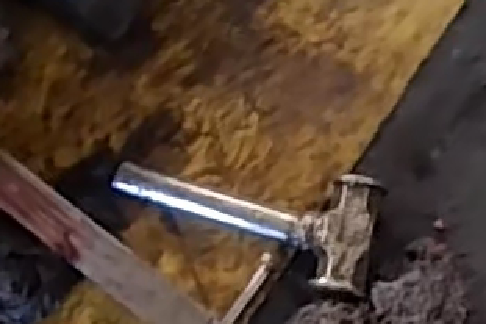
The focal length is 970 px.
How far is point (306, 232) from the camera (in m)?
0.743
